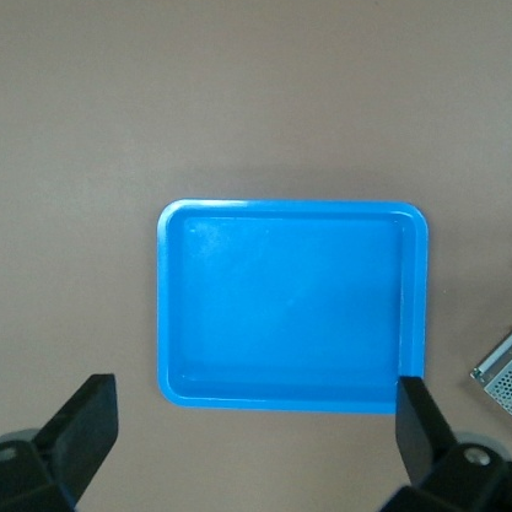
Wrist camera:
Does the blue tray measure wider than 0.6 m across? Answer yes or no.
no
